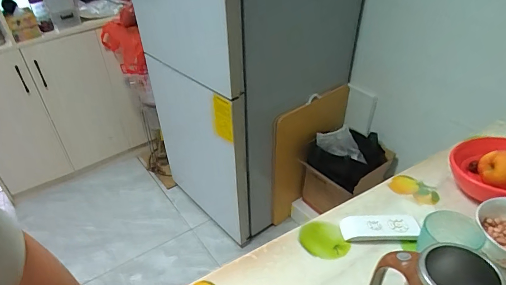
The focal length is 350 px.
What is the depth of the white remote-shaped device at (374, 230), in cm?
62.8
